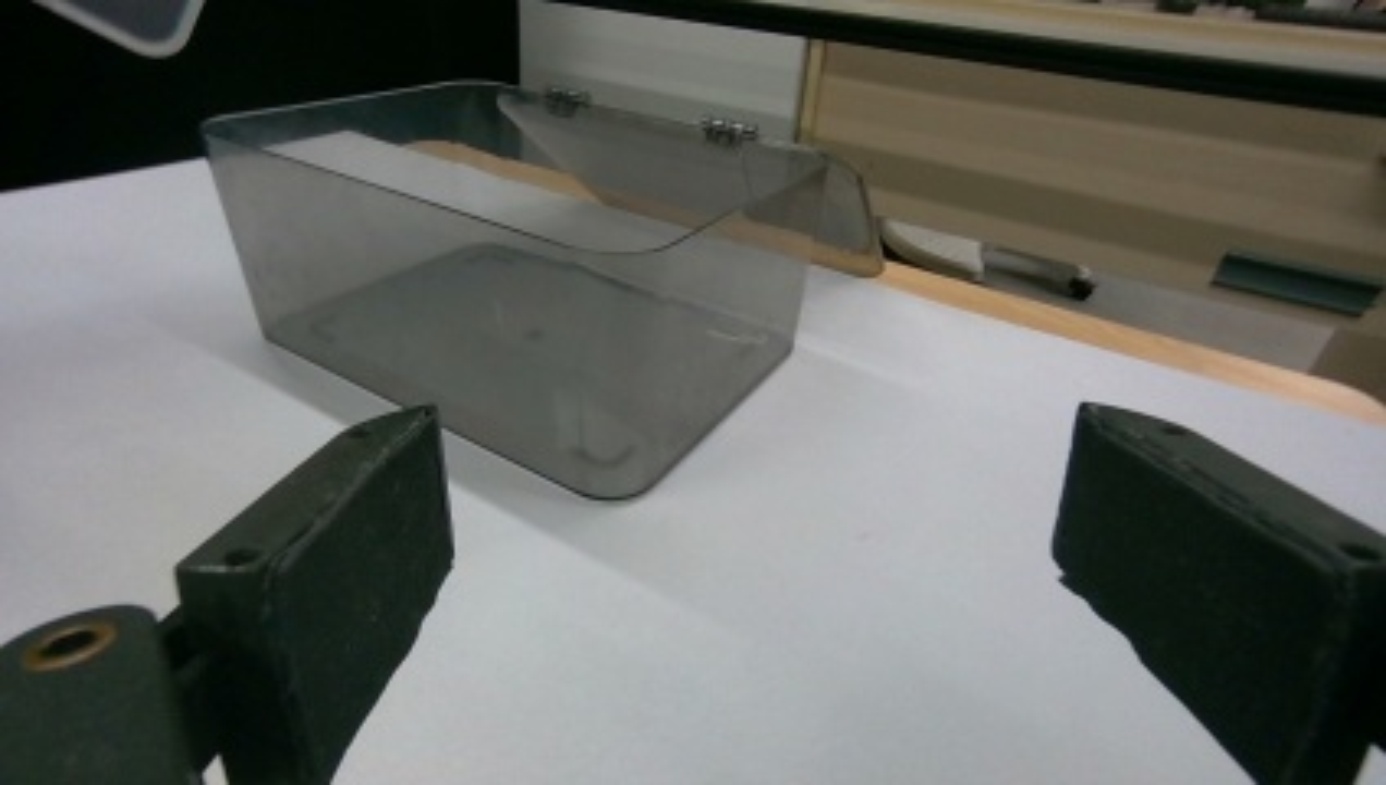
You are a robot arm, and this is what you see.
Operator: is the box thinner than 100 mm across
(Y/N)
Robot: N
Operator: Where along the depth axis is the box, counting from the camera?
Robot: around 219 mm
